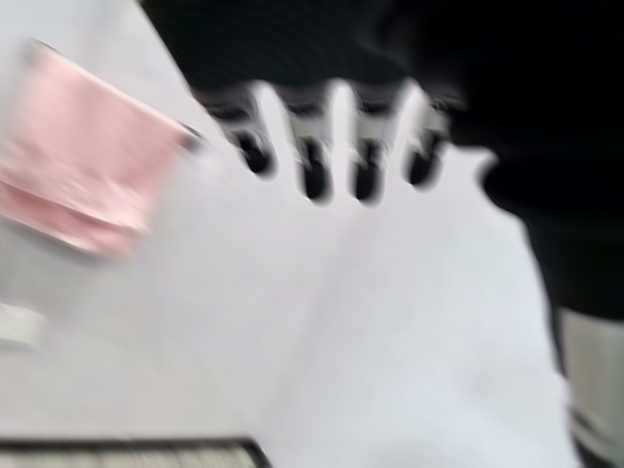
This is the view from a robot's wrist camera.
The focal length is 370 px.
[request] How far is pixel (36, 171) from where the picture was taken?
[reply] 67.1 cm.
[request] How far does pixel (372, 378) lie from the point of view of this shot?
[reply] 83.4 cm.
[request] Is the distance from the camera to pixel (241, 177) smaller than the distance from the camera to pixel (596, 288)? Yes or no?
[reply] No.
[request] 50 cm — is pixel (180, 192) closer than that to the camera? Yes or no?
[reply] No.
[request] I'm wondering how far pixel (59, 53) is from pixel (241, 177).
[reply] 36.5 cm.
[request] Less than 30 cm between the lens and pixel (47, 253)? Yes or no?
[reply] No.
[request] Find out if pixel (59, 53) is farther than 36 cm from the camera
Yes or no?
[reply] Yes.
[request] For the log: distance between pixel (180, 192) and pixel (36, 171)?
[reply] 23.2 cm.
